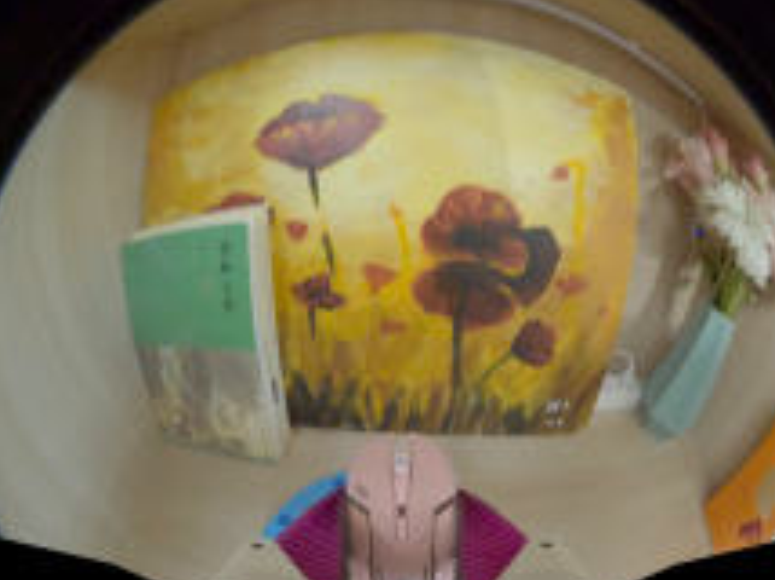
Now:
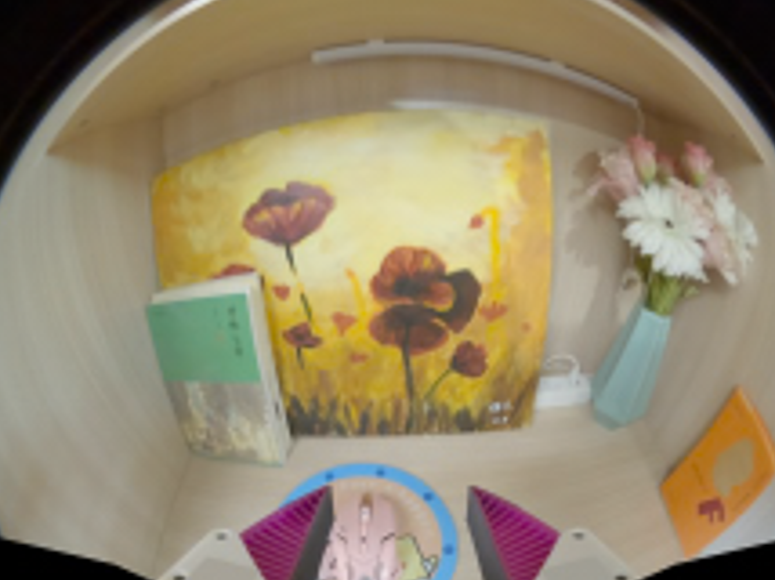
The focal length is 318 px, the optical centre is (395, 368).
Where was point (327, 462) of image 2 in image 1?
[336, 463]
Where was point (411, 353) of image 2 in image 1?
[464, 327]
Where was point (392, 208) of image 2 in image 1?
[460, 136]
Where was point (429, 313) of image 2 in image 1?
[494, 276]
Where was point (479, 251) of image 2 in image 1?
[562, 209]
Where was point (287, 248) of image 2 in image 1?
[312, 173]
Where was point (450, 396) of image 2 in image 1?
[505, 388]
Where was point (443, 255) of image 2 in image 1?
[519, 205]
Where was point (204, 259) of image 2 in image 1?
[200, 188]
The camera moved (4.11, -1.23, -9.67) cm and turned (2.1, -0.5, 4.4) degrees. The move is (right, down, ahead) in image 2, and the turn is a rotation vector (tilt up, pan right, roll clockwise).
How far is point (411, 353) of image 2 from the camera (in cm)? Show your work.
Match in image 1: (464, 327)
Lens distortion: small
Corrected for the turn = (464, 327) rotated by (-2.1, 0.5, -4.4) degrees = (464, 333)
Disparity in x = 464 - 411 = 53 px
Pixels from centre = 464 - 395 = 69 px
Depth = (focal length * move right - pixels from centre * move ahead) / disparity = (318 * 4.11 - 69 * (-9.67)) / 53 = (1306.98 - (-667.23)) / 53 = 1974.21 / 53 = 37.2 cm
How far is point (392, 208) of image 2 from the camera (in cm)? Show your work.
Match in image 1: (460, 136)
Lens distortion: too large to triangulate
Estimated depth ~ 29.6 cm
